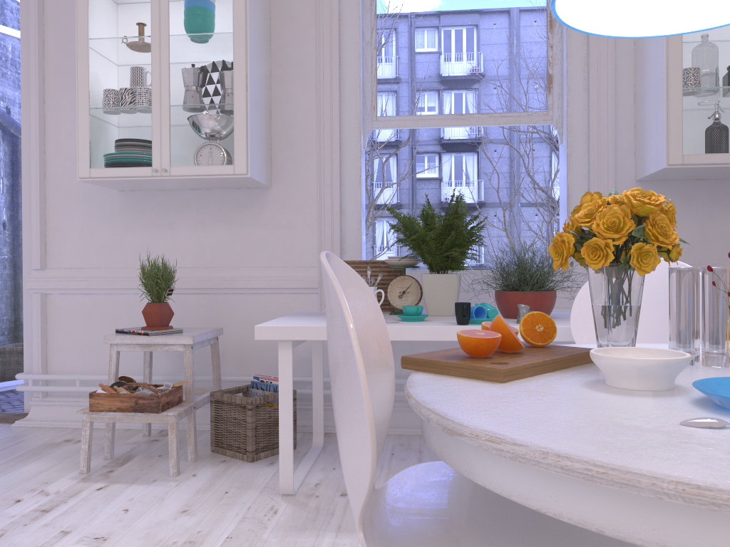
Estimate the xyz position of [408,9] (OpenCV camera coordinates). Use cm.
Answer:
(23, -138, 331)

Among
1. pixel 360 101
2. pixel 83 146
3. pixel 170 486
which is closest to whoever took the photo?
pixel 170 486

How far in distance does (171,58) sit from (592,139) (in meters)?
2.02

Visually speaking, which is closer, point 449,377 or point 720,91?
point 449,377

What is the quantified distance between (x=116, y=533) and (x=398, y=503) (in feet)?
4.30

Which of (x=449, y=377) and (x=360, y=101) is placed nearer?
(x=449, y=377)

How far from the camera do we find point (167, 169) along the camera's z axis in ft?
9.46

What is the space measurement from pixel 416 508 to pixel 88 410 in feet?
6.35

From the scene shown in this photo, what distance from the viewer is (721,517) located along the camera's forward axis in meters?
0.55

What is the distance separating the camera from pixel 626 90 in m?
3.06

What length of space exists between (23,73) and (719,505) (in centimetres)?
382

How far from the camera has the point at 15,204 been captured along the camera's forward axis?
14.0 ft

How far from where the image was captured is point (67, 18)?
11.0 ft

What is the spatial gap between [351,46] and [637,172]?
154 cm

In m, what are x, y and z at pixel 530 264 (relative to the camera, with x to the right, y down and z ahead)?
(0.64, -0.03, 2.45)

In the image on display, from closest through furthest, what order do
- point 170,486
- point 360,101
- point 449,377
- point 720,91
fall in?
point 449,377
point 170,486
point 720,91
point 360,101

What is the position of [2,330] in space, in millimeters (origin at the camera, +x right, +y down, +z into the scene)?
(-2398, 375, 4183)

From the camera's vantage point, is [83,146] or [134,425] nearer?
[83,146]

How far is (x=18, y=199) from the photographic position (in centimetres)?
428

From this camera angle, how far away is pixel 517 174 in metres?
6.39

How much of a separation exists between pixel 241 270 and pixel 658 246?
2.36 meters

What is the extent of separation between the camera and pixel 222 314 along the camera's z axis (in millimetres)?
3270

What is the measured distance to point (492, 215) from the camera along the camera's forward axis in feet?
21.1
